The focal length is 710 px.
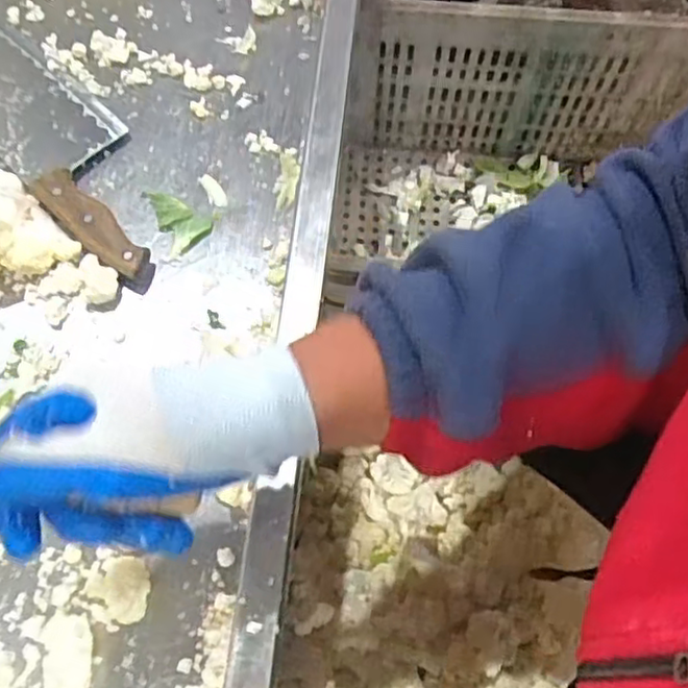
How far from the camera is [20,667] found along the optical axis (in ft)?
1.48

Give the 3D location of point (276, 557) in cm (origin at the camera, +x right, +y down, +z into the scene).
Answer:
(-3.9, 12.4, 42.4)

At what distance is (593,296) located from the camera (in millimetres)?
313

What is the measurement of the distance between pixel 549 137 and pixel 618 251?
770mm

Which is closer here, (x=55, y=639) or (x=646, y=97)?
(x=55, y=639)

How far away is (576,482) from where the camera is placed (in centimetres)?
49.1

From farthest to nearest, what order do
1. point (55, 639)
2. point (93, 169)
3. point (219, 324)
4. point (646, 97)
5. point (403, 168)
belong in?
point (403, 168) → point (646, 97) → point (93, 169) → point (219, 324) → point (55, 639)

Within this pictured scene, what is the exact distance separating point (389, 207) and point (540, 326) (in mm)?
758

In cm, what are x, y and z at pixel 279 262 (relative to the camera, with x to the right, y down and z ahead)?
(-5.0, -6.5, 55.2)

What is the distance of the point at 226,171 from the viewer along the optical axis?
591mm

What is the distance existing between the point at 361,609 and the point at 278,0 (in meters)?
0.55

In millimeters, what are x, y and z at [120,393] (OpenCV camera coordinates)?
(-161, 35, 515)

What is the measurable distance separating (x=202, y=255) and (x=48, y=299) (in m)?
0.12

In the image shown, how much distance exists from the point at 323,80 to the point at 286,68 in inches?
3.95

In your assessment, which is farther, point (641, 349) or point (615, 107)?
point (615, 107)

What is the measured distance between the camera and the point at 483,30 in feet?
2.77

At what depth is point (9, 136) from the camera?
1.973 ft

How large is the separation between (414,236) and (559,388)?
731 millimetres

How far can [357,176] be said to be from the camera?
1.05 m

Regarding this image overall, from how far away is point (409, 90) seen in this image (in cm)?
95.5

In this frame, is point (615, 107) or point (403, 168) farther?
point (403, 168)

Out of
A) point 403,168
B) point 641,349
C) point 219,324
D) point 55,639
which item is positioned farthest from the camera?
point 403,168

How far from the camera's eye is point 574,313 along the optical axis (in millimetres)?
311
